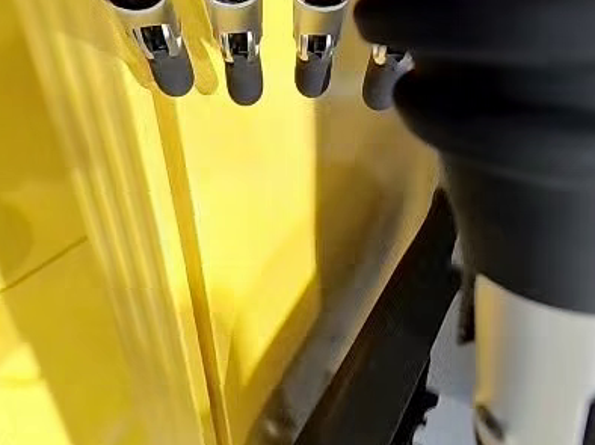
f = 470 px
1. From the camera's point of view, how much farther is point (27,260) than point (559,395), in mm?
About 384 mm
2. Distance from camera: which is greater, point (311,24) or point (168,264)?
Point (168,264)
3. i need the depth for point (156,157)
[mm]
About 159 mm
